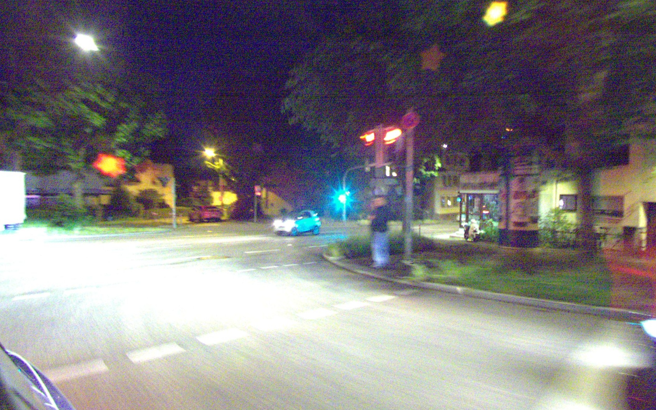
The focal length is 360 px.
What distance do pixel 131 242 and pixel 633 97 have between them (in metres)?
16.6

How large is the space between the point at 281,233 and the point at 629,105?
15954 millimetres

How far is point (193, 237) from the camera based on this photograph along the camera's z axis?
17.3 meters

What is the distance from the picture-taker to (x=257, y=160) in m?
40.8

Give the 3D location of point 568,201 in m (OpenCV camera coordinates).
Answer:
(12.44, -0.19, 18.74)

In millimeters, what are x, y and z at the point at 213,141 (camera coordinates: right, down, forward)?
(-12600, -6760, 39624)

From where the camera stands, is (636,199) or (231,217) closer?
(636,199)

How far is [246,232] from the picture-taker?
21390mm

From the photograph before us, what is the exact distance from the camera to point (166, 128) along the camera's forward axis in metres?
22.0

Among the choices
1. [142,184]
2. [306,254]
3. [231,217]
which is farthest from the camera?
[142,184]

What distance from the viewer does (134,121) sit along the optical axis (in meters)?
20.1

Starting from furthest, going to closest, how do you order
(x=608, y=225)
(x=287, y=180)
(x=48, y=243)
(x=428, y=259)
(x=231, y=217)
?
1. (x=287, y=180)
2. (x=231, y=217)
3. (x=608, y=225)
4. (x=48, y=243)
5. (x=428, y=259)

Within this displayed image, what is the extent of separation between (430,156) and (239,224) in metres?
14.9

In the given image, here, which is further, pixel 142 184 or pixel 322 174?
pixel 142 184

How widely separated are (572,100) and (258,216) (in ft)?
105

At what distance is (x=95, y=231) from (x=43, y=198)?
14.4m

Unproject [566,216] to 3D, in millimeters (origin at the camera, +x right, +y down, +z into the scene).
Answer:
(11801, 528, 17901)

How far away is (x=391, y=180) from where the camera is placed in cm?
4217

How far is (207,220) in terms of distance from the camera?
31.5m

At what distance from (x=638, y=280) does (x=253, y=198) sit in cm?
3769

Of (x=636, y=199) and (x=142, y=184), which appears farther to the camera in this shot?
(x=142, y=184)

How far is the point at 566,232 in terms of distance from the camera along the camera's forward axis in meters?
16.0

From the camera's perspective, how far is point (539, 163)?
12556mm
